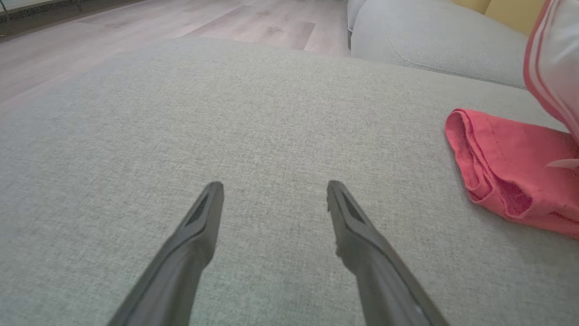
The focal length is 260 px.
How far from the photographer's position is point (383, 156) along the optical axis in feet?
0.687

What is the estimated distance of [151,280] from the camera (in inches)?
2.41

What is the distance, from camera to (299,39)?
1719mm

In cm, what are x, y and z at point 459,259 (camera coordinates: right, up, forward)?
(9.8, -5.6, 15.2)

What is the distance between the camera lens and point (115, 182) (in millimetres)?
166

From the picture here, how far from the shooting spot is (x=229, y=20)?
1.911 m

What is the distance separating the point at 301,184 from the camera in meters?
0.180

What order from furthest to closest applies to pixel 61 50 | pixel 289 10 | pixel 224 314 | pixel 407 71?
pixel 289 10 > pixel 61 50 > pixel 407 71 > pixel 224 314

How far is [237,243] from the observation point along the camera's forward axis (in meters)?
0.146

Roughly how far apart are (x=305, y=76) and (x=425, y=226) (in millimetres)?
212

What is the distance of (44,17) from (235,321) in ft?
7.532

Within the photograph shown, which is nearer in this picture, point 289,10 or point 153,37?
point 153,37

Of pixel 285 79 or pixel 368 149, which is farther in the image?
pixel 285 79

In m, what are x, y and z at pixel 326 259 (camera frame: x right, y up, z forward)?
(0.021, -0.053, 0.145)

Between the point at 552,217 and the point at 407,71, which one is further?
the point at 407,71

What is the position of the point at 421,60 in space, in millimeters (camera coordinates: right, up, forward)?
(279, 218, 571)

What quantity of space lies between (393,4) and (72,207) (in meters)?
1.200

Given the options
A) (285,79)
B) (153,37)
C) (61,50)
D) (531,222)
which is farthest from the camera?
(153,37)

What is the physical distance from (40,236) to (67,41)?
1.654m

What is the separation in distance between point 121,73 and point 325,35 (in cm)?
186.5

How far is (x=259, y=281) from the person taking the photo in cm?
13.4

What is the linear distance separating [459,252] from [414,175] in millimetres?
61

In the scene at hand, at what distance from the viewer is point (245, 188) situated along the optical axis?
0.567 feet
